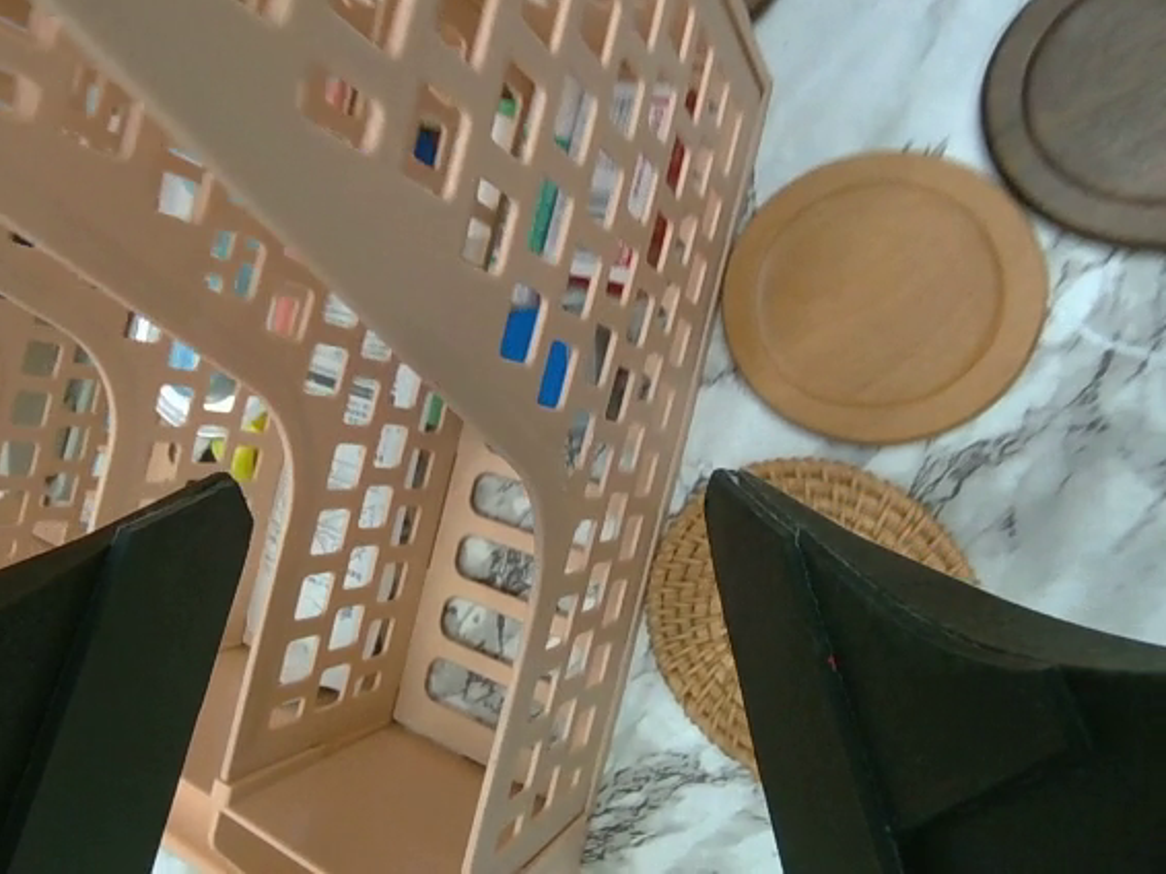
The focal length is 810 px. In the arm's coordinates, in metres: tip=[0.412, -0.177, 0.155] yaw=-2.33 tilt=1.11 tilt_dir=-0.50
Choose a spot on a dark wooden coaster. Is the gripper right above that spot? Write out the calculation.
Dark wooden coaster: at (1076, 71)
Going straight down, the gripper lands at: (555, 497)
Gap right in the picture ≈ 0.123 m
Gap up in the picture ≈ 0.119 m
Picture right, in the arm's axes = (cos(yaw), sin(yaw)) = (cos(-2.33), sin(-2.33)) = (-0.688, -0.725)
Picture up, in the arm's axes = (-sin(yaw), cos(yaw)) = (0.725, -0.688)
Move = gap right × picture right + gap up × picture up = 0.123 × (-0.688, -0.725) + 0.119 × (0.725, -0.688) = (0.002, -0.171) m
Goal = tip + move = (0.412, -0.177) + (0.002, -0.171) = (0.414, -0.348) m
Distance to move = √(0.002² + (-0.171)²) = 0.171 m
Lined up (within 0.02 m)? 0.171 ≥ 0.02, so no
